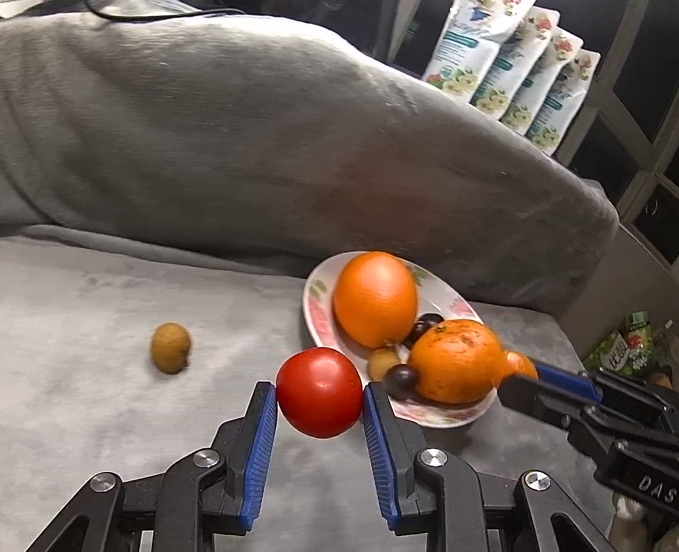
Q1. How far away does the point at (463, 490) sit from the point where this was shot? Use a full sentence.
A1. The camera is separated from the point at (463, 490) by 64 millimeters.

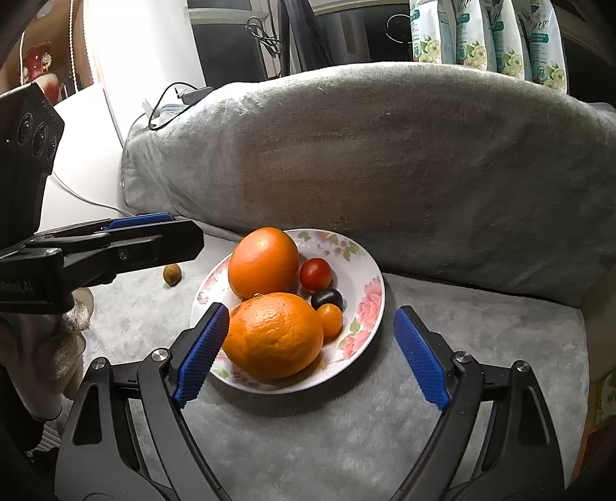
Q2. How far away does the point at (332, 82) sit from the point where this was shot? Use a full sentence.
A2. The camera is separated from the point at (332, 82) by 153 millimeters.

